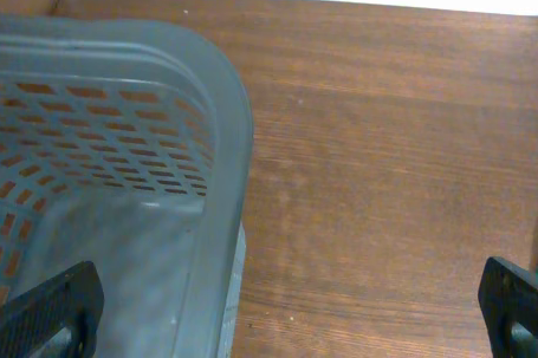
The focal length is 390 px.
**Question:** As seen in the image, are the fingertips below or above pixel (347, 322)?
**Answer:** above

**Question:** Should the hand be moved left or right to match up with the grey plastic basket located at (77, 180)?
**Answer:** left

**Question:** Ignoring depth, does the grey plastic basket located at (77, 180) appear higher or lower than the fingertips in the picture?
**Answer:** higher

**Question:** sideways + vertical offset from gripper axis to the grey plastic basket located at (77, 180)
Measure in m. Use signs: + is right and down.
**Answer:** (-0.243, 0.151)

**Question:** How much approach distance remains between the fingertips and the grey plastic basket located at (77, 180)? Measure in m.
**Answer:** 0.297

